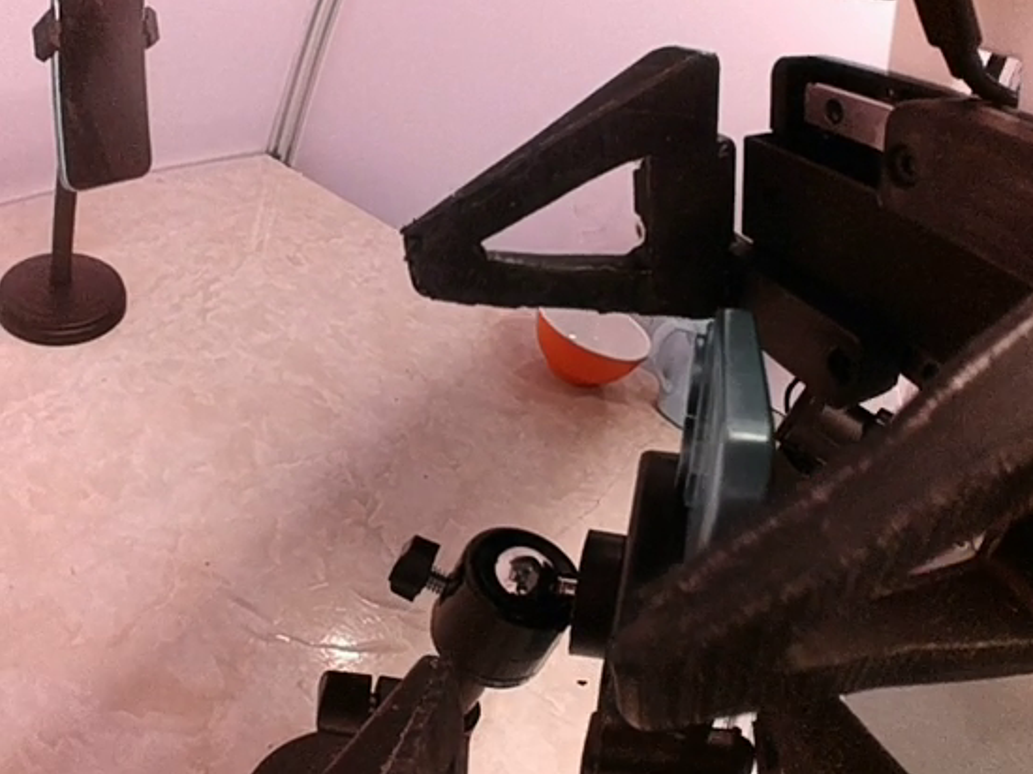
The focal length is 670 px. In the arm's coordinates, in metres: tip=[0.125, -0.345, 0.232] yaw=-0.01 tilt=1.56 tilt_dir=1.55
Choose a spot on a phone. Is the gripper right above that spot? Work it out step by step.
Phone: pixel (100, 81)
Where the gripper would land: below the picture
Offset right in the picture ≈ -0.318 m
Offset up in the picture ≈ 0.281 m
Picture right, in the arm's axes = (cos(yaw), sin(yaw)) = (cos(-0.01), sin(-0.01)) = (1.000, -0.010)
Picture up, in the arm's axes = (-sin(yaw), cos(yaw)) = (0.010, 1.000)
Move = offset right × picture right + offset up × picture up = -0.318 × (1.000, -0.010) + 0.281 × (0.010, 1.000) = (-0.315, 0.284) m
Target = tip + move = (0.125, -0.345) + (-0.315, 0.284) = (-0.190, -0.061) m
Length of the move = √((-0.315)² + 0.284²) = 0.424 m
Lined up (within 0.02 m)? 0.424 ≥ 0.02, so no
